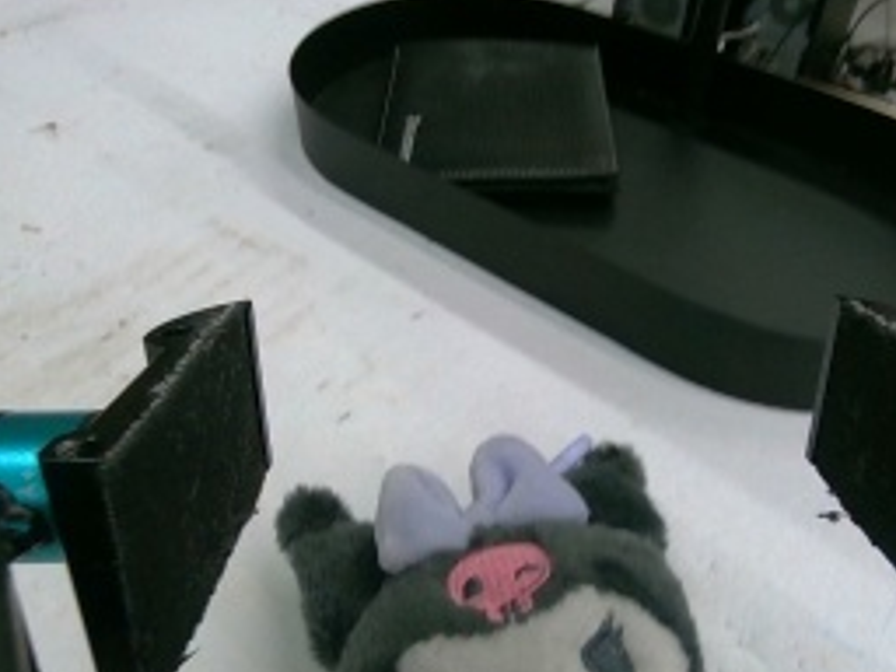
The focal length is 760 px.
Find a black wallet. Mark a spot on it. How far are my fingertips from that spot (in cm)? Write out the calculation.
Where the fingertips would meet: pixel (538, 432), depth ≈ 11.2 cm
Black wallet: pixel (498, 120), depth ≈ 31.4 cm
Forward = object depth - fingertip depth = 31.4 - 11.2 = 20.2 cm
Right of the fingertips ≈ 0.0 cm
Down from the fingertips ≈ -11.7 cm
Distance = √(forward² + right² + down²) = √(20.2² + 0.0² + (-11.7)²) = 23.3 cm
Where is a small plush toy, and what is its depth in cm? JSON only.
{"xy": [498, 614], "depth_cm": 12.9}
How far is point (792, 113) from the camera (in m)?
0.320
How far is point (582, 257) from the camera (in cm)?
23.6
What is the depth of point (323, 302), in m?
0.259
